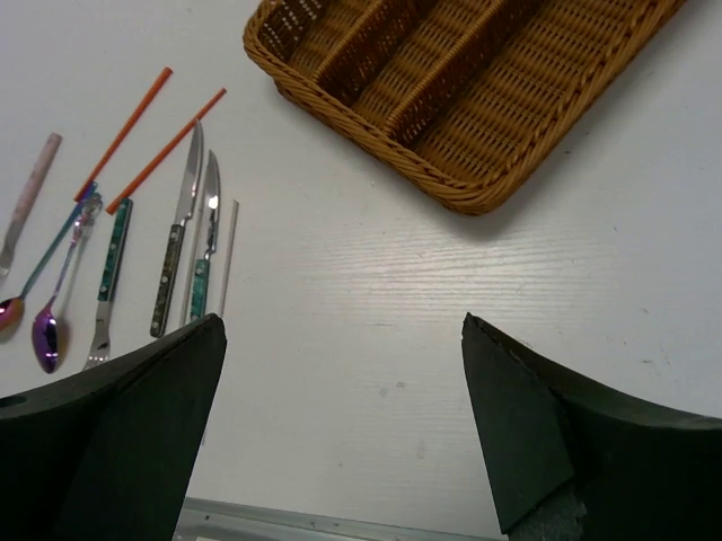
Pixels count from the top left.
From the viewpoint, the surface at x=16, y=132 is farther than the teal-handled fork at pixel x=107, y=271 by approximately 0.104 m.
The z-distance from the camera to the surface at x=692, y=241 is 0.321 m.
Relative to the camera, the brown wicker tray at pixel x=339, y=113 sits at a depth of 0.358 m.
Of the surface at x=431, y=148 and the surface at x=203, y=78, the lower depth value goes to the surface at x=431, y=148.
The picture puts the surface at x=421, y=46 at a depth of 0.412 m.
